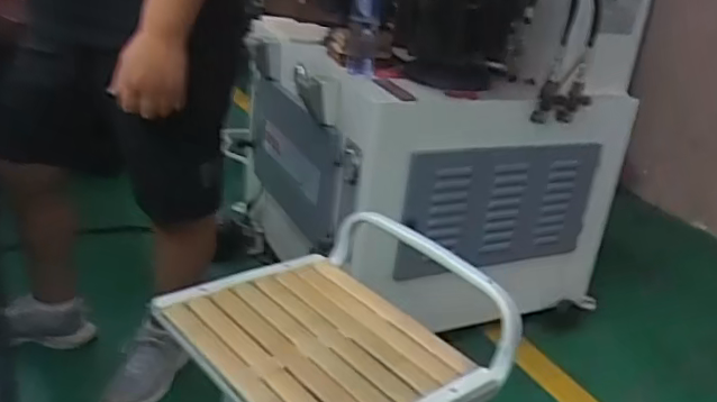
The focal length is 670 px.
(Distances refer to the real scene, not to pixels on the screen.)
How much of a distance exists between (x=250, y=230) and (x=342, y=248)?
95.4 cm

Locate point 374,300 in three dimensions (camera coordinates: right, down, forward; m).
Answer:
(0.026, 0.147, 0.988)

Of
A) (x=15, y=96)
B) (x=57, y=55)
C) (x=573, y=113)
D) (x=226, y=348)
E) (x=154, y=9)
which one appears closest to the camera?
(x=226, y=348)

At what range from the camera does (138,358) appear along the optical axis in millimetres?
1457

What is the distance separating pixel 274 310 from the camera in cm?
94.0

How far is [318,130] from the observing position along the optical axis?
1.561 meters

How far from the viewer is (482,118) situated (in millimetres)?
1428

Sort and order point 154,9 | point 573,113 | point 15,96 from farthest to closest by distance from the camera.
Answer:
point 573,113, point 15,96, point 154,9

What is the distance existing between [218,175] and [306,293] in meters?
0.310

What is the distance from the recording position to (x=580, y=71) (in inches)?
58.07

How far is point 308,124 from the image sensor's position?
5.317ft

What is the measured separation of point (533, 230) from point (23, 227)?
1.420 metres

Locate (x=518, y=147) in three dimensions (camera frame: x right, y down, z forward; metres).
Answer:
(0.368, -0.123, 1.499)

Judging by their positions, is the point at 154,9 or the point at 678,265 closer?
the point at 154,9

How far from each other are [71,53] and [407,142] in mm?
638

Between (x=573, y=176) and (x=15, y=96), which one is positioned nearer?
(x=15, y=96)

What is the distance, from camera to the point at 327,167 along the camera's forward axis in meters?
1.427

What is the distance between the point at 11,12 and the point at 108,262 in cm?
95.8

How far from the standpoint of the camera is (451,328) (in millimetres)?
1666

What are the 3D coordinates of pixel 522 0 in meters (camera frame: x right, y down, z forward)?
(0.376, -0.461, 1.497)

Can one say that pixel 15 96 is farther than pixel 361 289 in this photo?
Yes

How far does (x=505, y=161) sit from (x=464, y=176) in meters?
0.107

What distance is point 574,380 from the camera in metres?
1.621
